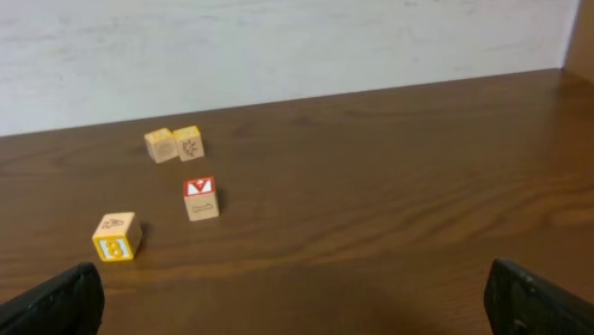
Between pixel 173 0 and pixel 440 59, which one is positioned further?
pixel 440 59

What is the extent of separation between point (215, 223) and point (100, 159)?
8.73 inches

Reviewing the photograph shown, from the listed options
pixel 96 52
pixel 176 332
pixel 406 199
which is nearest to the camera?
pixel 176 332

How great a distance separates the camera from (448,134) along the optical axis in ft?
1.635

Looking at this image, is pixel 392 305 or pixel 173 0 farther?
pixel 173 0

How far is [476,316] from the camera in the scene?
28.0 centimetres

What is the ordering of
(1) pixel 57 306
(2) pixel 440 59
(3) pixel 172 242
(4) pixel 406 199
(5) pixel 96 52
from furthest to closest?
(2) pixel 440 59
(5) pixel 96 52
(4) pixel 406 199
(3) pixel 172 242
(1) pixel 57 306

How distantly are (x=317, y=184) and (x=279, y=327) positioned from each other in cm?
17.6

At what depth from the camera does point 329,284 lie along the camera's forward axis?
0.312m

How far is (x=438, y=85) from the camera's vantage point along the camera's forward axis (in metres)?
0.637

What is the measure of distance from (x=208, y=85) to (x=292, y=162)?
0.209 meters

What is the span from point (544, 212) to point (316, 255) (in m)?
0.218

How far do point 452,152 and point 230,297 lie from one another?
1.015ft

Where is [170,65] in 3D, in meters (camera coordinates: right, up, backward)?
(-0.186, 0.150, -0.558)

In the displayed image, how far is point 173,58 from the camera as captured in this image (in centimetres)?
55.4

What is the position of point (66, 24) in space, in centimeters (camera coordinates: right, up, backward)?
(-31.5, 19.5, -50.9)

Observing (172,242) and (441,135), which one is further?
(441,135)

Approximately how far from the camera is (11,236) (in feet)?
1.255

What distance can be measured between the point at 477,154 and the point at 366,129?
0.140m

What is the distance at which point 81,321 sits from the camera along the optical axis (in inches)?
3.42

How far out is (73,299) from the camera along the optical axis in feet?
0.274

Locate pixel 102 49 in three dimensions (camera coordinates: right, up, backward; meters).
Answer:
(-0.276, 0.167, -0.533)

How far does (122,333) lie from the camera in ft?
0.927
